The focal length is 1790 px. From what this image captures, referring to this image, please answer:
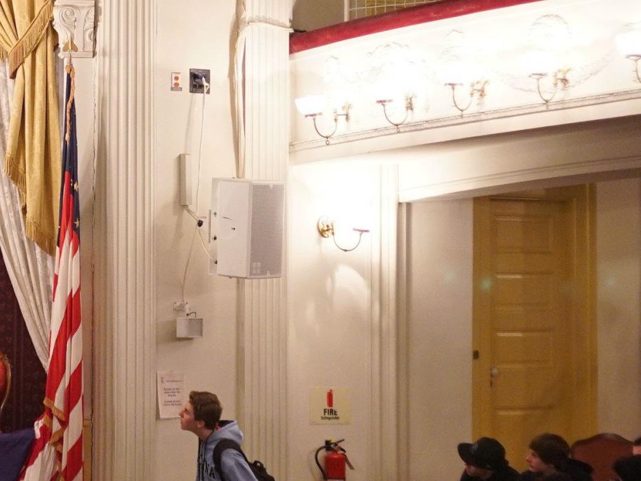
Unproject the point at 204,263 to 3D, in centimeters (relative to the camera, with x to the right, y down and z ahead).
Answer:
(-63, 12, 983)

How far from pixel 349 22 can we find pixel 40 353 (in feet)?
8.49

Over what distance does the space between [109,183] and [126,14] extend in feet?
3.08

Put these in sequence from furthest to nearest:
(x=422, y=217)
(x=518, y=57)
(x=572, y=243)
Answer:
(x=572, y=243) → (x=422, y=217) → (x=518, y=57)

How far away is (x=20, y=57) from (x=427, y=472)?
12.1ft

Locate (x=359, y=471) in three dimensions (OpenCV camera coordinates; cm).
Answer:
(22, 134, 1063)

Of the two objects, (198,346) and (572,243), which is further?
(572,243)

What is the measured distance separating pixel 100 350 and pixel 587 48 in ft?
9.93

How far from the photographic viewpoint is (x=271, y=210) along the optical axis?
985 centimetres

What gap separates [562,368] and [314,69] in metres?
3.84

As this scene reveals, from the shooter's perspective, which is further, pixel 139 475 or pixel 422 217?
pixel 422 217

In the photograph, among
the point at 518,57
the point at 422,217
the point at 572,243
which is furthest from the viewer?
the point at 572,243

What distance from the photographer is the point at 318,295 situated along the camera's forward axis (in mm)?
10441

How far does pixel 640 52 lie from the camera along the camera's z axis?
8.94 meters

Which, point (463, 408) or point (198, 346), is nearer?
point (198, 346)

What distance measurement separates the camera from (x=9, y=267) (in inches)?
396

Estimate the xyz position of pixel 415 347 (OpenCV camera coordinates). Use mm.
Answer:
(575, 654, 11126)

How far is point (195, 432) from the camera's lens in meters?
8.91

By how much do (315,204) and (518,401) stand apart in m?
3.07

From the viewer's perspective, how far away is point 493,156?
33.4 ft

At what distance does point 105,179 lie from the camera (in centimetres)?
964

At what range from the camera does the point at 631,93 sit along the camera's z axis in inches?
358

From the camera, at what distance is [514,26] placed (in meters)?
9.51
